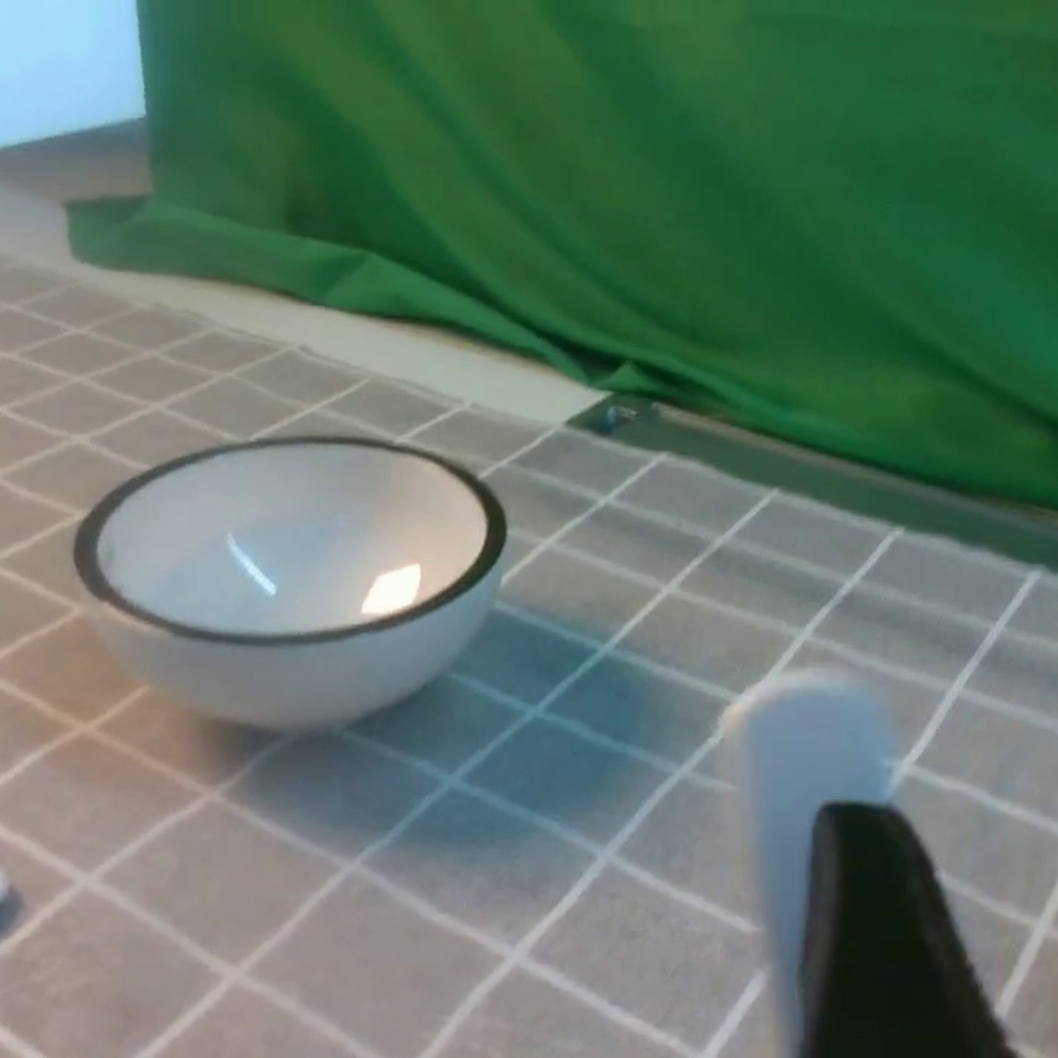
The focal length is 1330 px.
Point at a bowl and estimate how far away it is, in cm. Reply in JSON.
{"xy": [288, 560], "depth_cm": 39.3}
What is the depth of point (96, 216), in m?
0.744
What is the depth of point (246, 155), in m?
0.673
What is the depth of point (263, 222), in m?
0.671
